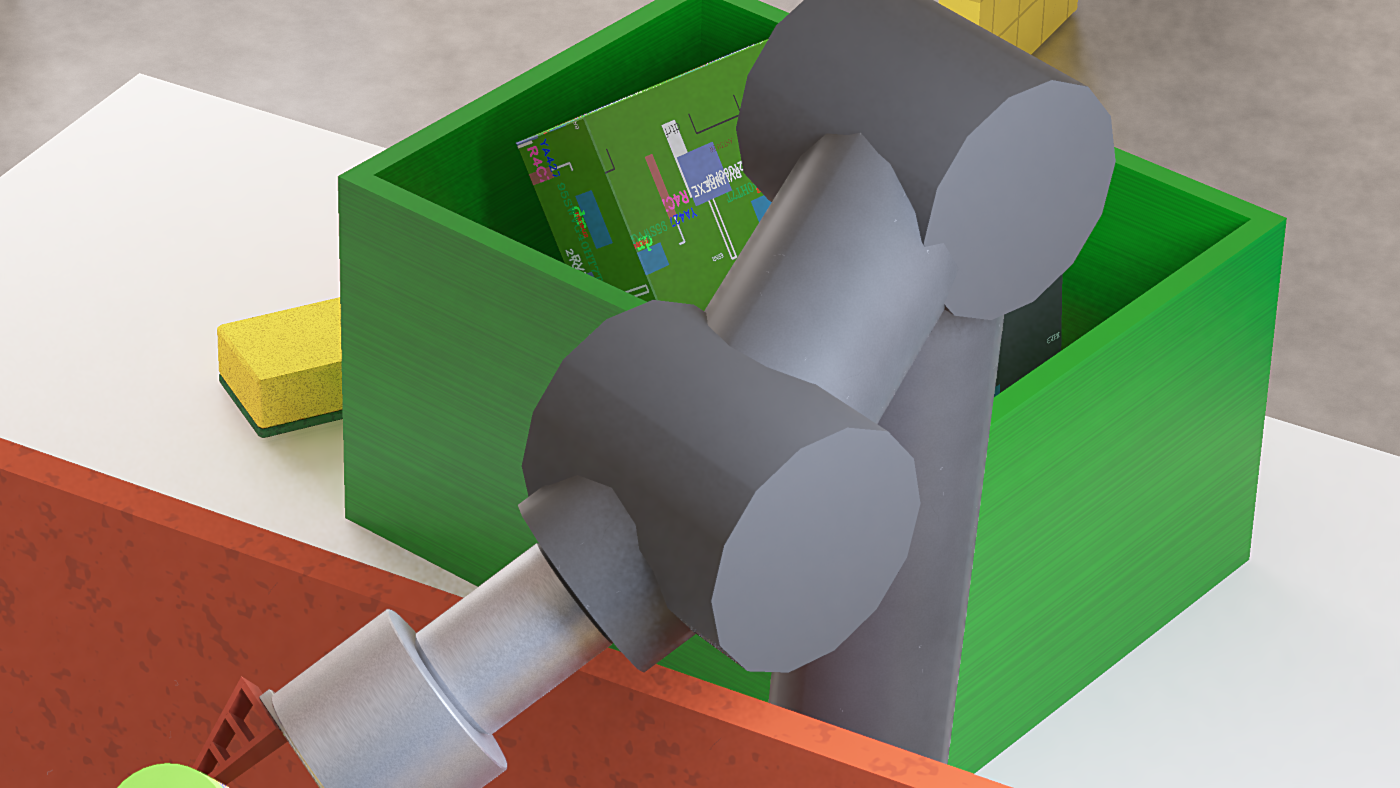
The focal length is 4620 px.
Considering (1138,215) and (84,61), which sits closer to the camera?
(1138,215)

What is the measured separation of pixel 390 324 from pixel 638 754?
581 millimetres

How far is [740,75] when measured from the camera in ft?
8.251

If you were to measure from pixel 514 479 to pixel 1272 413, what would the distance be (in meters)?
1.544

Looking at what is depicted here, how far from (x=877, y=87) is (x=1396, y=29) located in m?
2.614

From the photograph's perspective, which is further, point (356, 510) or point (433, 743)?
point (356, 510)

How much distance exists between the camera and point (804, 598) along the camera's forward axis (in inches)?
71.90

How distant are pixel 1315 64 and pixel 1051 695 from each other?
6.765ft

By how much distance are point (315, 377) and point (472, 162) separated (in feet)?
0.610

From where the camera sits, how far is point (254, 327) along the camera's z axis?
2.648m

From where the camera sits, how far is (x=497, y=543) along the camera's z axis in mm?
2481

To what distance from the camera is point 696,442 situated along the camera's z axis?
1801 millimetres

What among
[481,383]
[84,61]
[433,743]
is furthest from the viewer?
[84,61]

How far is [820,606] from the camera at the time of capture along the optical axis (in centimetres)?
183.5

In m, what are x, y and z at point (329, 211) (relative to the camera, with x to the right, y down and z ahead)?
(-0.227, -0.112, 2.833)

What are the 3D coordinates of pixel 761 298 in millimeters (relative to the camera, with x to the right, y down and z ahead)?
(25, -38, 1860)

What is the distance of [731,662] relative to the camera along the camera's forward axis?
239.7 cm

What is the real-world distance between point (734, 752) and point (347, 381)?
2.155 ft

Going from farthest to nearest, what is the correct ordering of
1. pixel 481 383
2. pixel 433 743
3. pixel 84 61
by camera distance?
1. pixel 84 61
2. pixel 481 383
3. pixel 433 743

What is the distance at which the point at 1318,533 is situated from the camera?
2570 mm

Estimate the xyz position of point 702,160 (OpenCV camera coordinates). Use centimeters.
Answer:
(0.1, -12.5, 248.0)

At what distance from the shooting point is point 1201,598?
251.5 cm
